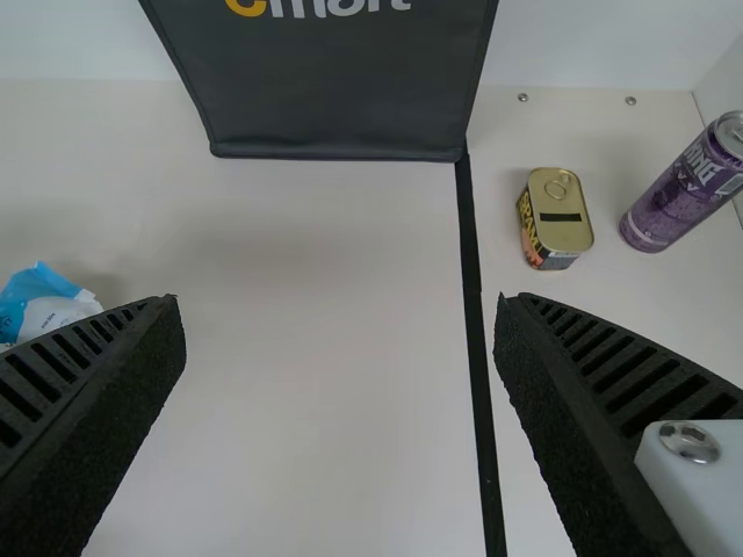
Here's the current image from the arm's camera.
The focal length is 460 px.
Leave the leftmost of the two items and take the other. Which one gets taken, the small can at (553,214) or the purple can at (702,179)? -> The purple can
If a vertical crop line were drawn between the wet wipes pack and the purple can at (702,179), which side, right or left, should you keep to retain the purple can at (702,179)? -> Right
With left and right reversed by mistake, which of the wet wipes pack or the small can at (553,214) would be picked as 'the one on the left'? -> The small can
